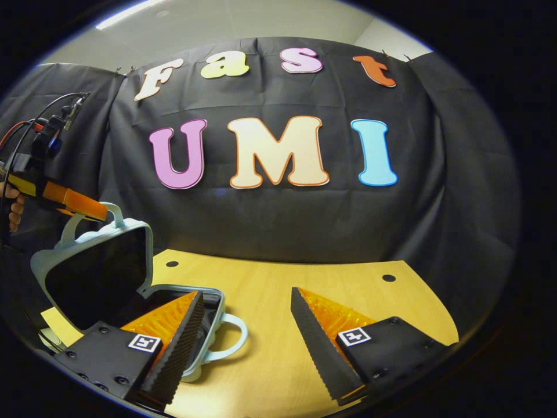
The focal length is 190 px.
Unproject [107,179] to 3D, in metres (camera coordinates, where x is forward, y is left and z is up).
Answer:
(0.675, 0.918, 0.198)

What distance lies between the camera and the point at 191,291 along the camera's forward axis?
424mm

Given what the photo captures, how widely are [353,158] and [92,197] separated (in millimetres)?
1301

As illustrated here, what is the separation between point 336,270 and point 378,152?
1.943 feet

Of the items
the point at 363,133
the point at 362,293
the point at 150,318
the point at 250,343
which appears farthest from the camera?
the point at 363,133

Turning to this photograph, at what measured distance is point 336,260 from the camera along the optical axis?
77.3 cm

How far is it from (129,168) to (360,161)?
1.102m

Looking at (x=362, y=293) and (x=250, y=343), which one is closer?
(x=250, y=343)

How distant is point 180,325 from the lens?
0.080 m

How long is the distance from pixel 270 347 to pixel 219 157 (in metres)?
0.761

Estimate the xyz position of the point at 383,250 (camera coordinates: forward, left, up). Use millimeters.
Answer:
(755, -506, -211)

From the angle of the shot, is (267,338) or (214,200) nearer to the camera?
(267,338)

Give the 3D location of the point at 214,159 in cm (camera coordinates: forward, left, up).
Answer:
(71.0, 25.6, 23.4)

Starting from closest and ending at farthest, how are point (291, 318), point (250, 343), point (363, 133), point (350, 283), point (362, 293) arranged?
point (250, 343)
point (291, 318)
point (362, 293)
point (350, 283)
point (363, 133)

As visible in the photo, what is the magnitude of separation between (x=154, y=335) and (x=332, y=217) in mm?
742

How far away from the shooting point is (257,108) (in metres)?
0.684

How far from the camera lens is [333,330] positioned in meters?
0.082

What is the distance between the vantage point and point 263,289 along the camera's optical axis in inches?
22.60

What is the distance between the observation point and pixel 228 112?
0.680 metres

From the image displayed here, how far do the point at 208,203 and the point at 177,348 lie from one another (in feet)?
2.407

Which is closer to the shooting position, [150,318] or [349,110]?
[150,318]

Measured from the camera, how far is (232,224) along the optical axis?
764mm

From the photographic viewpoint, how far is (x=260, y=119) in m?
0.690
